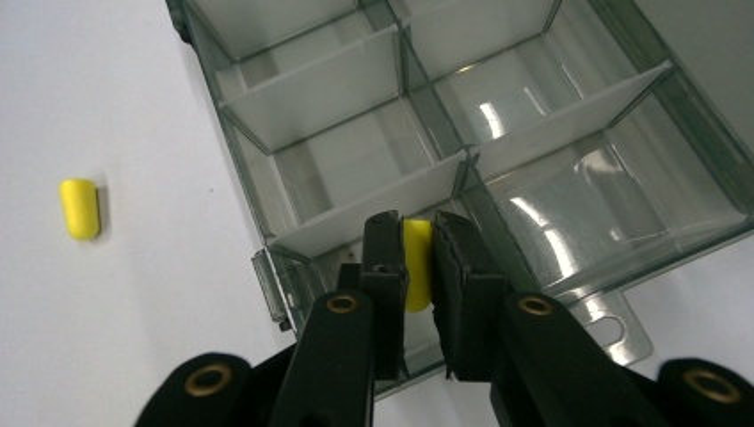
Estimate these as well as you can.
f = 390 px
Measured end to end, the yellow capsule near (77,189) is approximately 26 millimeters.
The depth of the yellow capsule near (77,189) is 158 millimeters.
